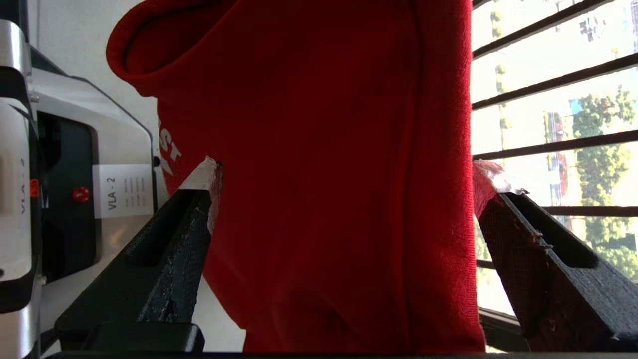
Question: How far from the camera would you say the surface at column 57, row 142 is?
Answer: 577 millimeters from the camera.

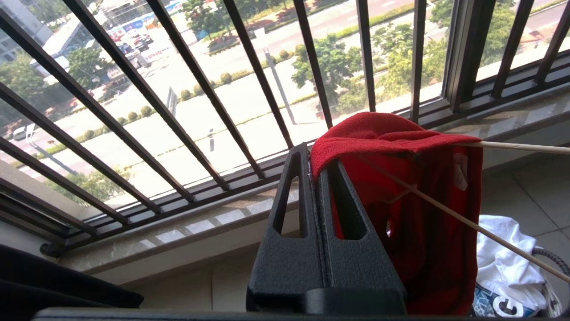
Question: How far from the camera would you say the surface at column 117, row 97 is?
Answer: 719 millimeters from the camera.

